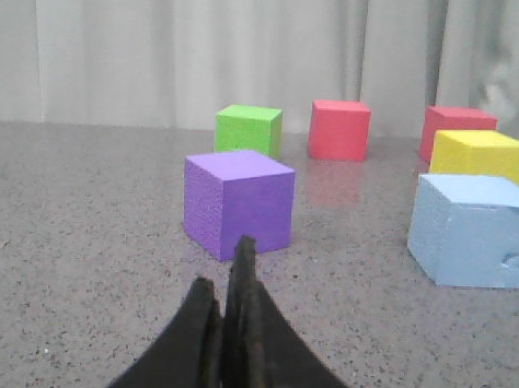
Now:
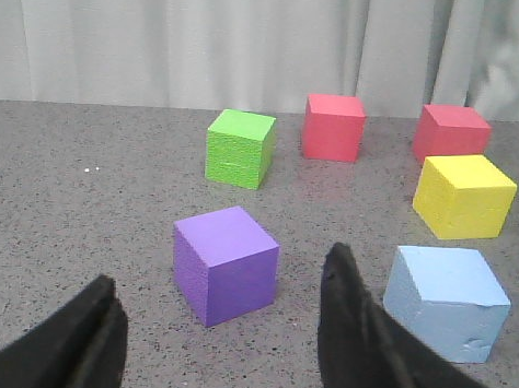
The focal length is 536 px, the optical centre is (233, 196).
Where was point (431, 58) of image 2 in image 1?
[430, 76]
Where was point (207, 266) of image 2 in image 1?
[221, 180]
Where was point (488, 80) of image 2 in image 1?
[487, 99]
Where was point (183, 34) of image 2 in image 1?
[190, 54]
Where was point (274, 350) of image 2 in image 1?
[295, 277]
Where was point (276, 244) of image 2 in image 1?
[292, 171]
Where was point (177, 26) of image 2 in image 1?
[184, 47]
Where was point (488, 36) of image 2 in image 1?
[482, 56]
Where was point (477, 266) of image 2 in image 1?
[505, 186]
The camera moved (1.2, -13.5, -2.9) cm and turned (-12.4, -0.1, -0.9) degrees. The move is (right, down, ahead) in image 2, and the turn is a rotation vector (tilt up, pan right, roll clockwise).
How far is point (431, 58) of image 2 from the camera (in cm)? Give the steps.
Same point in image 1: (430, 76)
Lens distortion: small
Corrected for the turn = (430, 76) rotated by (12.4, 0.1, 0.9) degrees = (449, -51)
Parallax in y = -51 - 58 = -109 px
Pixels from centre = -51 - 196 = -247 px
Depth = (focal length * move down - pixels from centre * move ahead) / parallax = (536 * (-13.5) - (-247) * (-2.9)) / (-109) = (-7236 - 716.3) / (-109) = -7952.3 / (-109) = 73.0 cm
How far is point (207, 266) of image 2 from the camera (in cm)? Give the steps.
Same point in image 1: (221, 180)
Lens distortion: small
Corrected for the turn = (221, 180) rotated by (12.4, 0.1, 0.9) degrees = (223, 61)
Parallax in y = 61 - 266 = -205 px
Pixels from centre = 61 - 196 = -135 px
Depth = (focal length * move down - pixels from centre * move ahead) / parallax = (536 * (-13.5) - (-135) * (-2.9)) / (-205) = (-7236 - 391.5) / (-205) = -7627.5 / (-205) = 37.2 cm
